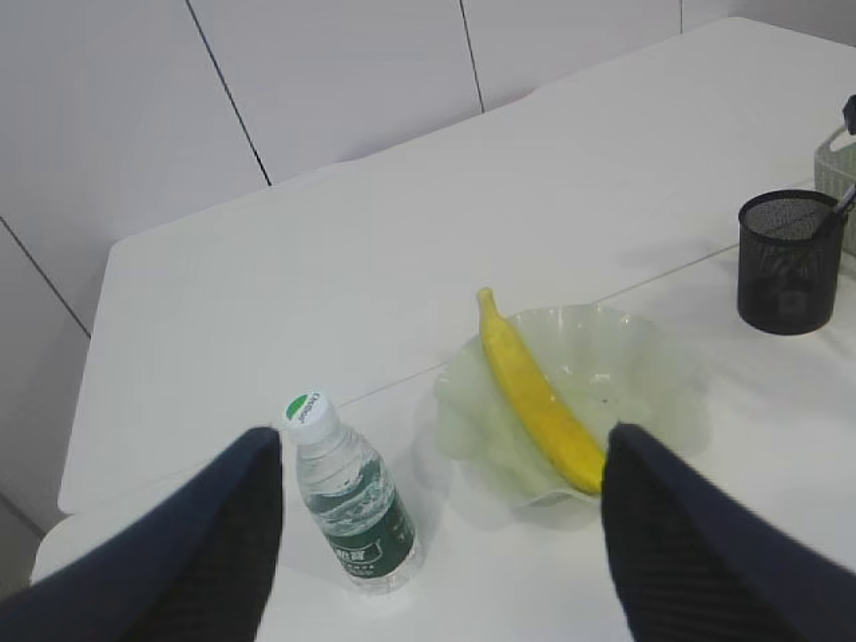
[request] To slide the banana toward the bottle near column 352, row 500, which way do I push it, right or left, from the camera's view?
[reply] left
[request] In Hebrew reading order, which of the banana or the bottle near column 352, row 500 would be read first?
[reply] the banana
